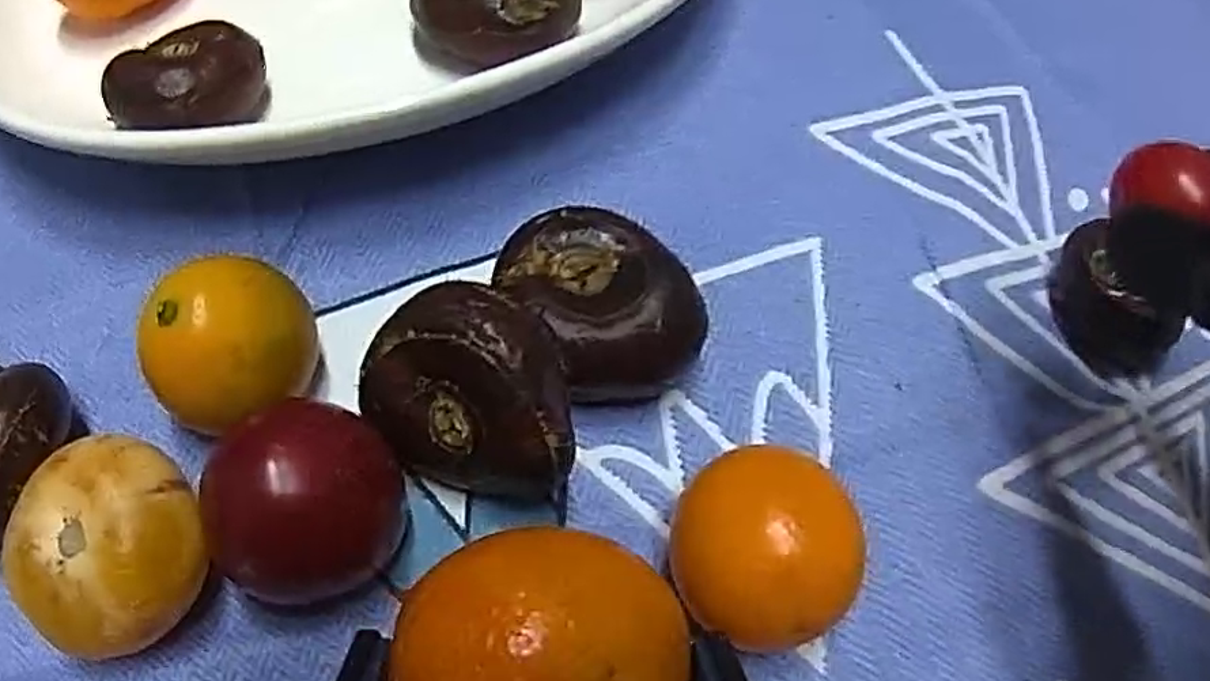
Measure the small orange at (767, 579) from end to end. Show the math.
True size ≈ 3.7 cm
Edges: (767, 445), (767, 654)
Size in the image = 654 - 445 = 209 px
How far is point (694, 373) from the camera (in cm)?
17.8
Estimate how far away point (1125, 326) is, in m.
0.166
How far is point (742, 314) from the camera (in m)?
0.183
